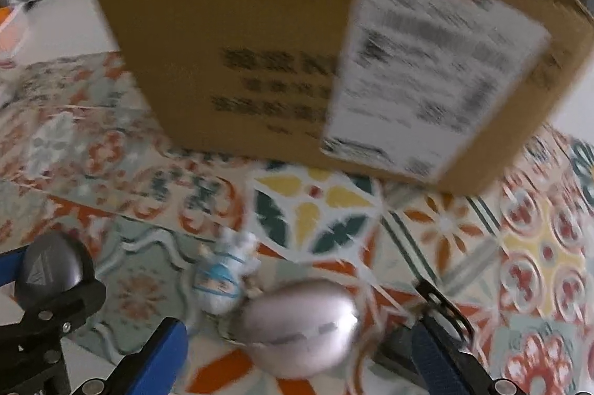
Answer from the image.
[request] Does the figurine fit in 17 millimetres of space side to side?
[reply] No.
[request] How far away does the figurine sit from the point where this was shot? No need to be exact.
[reply] Approximately 175 millimetres.
